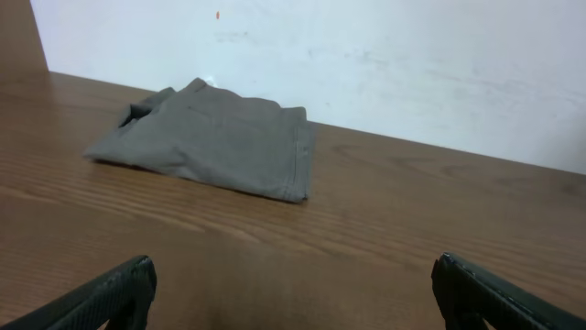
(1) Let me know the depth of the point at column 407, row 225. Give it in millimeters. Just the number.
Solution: 390
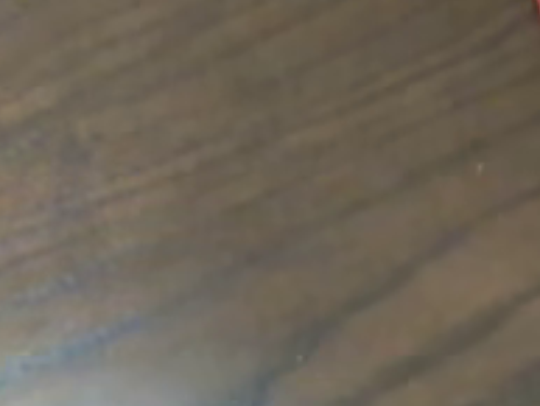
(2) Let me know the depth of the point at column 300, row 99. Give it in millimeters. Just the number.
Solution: 251
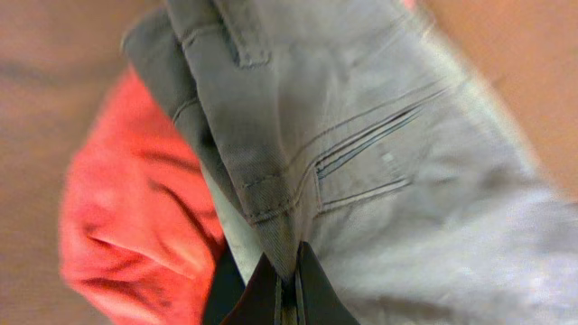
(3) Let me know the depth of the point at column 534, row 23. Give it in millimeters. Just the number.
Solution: 263
